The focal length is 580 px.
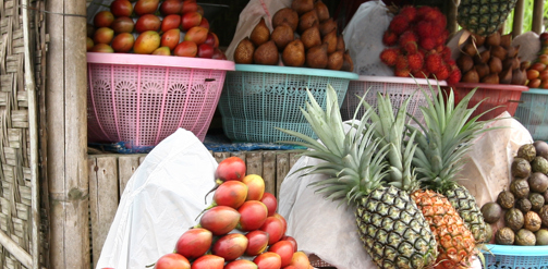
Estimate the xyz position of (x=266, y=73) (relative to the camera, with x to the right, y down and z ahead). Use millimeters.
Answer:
(-43, -235, 2365)

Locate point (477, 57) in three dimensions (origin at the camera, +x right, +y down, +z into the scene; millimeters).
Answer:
(1073, -398, 3410)

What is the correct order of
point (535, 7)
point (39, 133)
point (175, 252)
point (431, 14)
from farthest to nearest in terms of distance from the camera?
point (535, 7)
point (431, 14)
point (39, 133)
point (175, 252)

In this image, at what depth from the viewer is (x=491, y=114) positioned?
334 centimetres

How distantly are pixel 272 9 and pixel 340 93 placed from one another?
463 millimetres

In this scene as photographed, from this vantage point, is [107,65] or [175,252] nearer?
[175,252]

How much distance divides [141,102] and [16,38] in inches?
18.2

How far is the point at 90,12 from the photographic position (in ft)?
6.97

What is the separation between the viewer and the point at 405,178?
1.99 metres

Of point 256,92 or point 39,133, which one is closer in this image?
point 39,133

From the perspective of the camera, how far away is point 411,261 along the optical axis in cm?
169

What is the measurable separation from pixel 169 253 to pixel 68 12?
2.84 feet

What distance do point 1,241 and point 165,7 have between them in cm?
107

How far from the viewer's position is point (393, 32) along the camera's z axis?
2.92 metres

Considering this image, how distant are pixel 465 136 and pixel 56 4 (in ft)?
4.85

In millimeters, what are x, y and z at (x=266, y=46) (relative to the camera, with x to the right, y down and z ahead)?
(-44, -341, 2373)

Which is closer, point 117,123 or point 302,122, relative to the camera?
point 117,123

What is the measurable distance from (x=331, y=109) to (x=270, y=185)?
49 cm

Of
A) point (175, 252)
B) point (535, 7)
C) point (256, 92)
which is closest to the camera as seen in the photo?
point (175, 252)

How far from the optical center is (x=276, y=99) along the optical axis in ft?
7.93

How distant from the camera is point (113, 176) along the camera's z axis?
1.88 m

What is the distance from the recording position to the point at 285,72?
7.77ft

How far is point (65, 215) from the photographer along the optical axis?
1.77 metres
